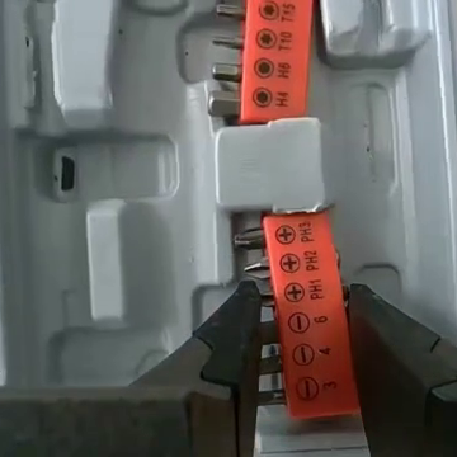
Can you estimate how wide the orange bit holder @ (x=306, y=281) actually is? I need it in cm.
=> about 1.5 cm
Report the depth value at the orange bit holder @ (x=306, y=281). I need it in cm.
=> about 9.1 cm
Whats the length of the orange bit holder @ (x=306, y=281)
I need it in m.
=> about 0.044 m
